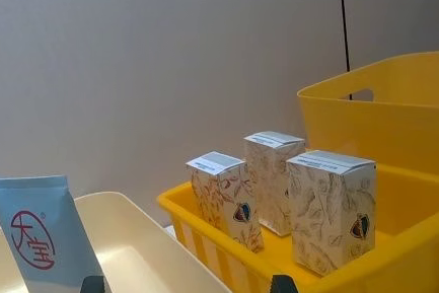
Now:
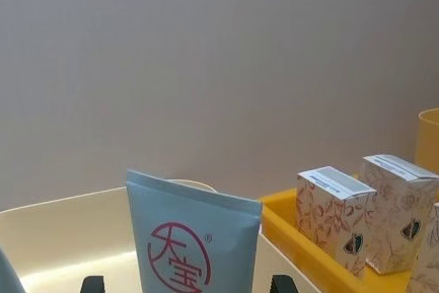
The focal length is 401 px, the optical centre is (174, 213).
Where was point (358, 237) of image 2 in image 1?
[244, 206]
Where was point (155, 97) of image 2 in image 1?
[53, 125]
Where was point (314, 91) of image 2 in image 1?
[200, 92]
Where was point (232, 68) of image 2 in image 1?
[117, 86]
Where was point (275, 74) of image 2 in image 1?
[158, 84]
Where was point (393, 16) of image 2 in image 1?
[252, 15]
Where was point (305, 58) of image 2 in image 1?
[182, 65]
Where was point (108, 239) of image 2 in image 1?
hidden
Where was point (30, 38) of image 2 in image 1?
out of view
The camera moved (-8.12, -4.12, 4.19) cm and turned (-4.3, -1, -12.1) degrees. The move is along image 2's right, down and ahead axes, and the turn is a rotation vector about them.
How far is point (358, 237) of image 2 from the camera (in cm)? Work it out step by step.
In image 1: (244, 206)
Lens distortion: small
Without the rotation = (244, 206) rotated by (4.3, 1, 12.1) degrees = (254, 192)
Shift in x = 254 - 358 = -104 px
Pixels from centre = 254 - 174 = 80 px
Depth = (focal length * move right - pixels from centre * move ahead) / shift = (401 * (-8.12) - 80 * 4.19) / (-104) = (-3256.12 - 335.2) / (-104) = -3591.32 / (-104) = 34.5 cm
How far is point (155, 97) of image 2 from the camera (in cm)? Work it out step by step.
In image 1: (53, 125)
Lens distortion: small
Without the rotation = (53, 125) rotated by (4.3, 1, 12.1) degrees = (83, 70)
Shift in x = 83 - 155 = -72 px
Pixels from centre = 83 - 174 = -91 px
Depth = (focal length * move right - pixels from centre * move ahead) / shift = (401 * (-8.12) - (-91) * 4.19) / (-72) = (-3256.12 - (-381.29)) / (-72) = -2874.83 / (-72) = 39.9 cm
